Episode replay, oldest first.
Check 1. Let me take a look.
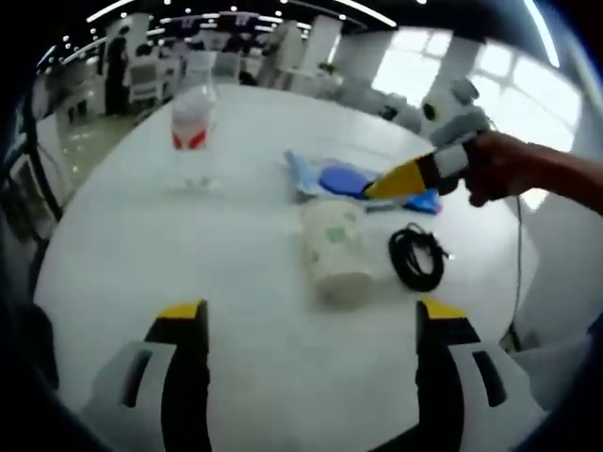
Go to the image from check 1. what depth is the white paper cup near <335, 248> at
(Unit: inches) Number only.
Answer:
6.7
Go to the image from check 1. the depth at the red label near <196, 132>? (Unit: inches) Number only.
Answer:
6.9
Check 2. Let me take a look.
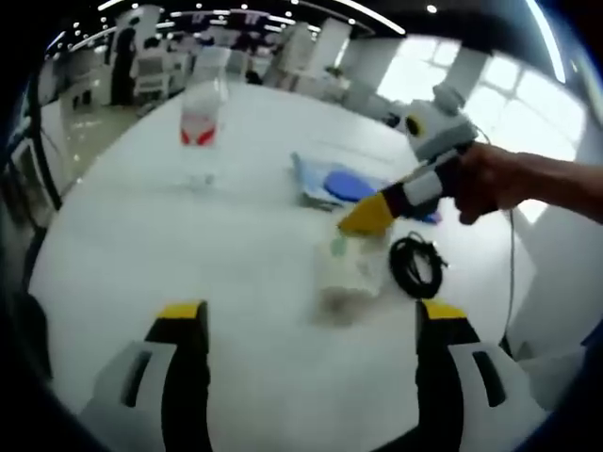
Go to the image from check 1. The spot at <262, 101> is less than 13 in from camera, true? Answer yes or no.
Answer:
no
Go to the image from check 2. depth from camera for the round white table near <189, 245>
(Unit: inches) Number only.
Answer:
6.9
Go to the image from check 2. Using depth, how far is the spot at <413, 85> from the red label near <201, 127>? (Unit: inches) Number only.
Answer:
159.5
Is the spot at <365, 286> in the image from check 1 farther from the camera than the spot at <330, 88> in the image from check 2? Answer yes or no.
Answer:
no
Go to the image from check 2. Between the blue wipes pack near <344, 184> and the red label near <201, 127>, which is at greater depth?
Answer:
blue wipes pack
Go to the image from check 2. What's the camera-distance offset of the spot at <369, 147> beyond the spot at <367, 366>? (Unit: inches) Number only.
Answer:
17.6
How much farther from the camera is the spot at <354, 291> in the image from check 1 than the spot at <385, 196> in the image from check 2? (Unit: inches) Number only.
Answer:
1.8
